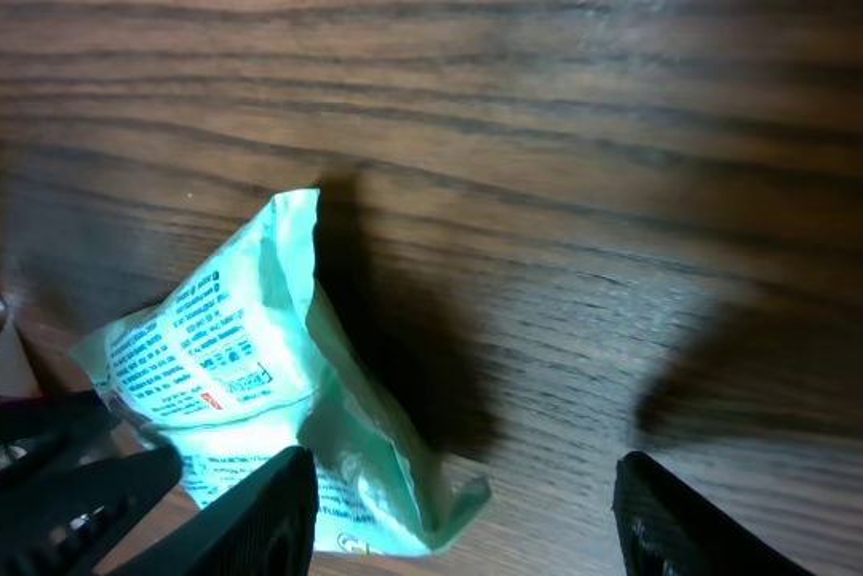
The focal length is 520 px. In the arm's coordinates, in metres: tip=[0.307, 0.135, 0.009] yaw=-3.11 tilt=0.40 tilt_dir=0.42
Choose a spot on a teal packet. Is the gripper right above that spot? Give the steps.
Teal packet: pixel (224, 368)
Where the gripper would land: (502, 406)
Error right in the image: about -0.053 m
Error up in the image: about 0.011 m
Image right, in the arm's axes = (cos(yaw), sin(yaw)) = (cos(-3.11), sin(-3.11)) = (-1.000, -0.032)
Image up, in the arm's axes = (-sin(yaw), cos(yaw)) = (0.032, -1.000)
Move = error right * image right + error up * image up = -0.053 * (-1.000, -0.032) + 0.011 * (0.032, -1.000) = (0.053, -0.009) m
New position = tip + move = (0.307, 0.135) + (0.053, -0.009) = (0.360, 0.126) m
Length of the move = sqrt(0.053^2 + (-0.009)^2) = 0.054 m
Lined up (within 0.02 m)? 0.054 >= 0.02, so no
